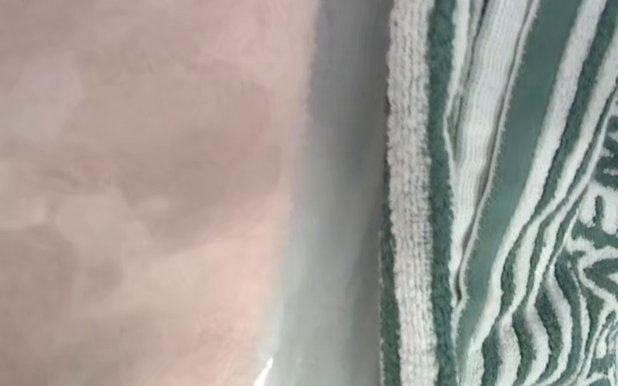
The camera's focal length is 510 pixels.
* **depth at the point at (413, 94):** 12 cm.
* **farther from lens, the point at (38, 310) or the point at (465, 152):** The point at (465, 152).
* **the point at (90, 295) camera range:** 12 cm.
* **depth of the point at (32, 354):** 12 cm.
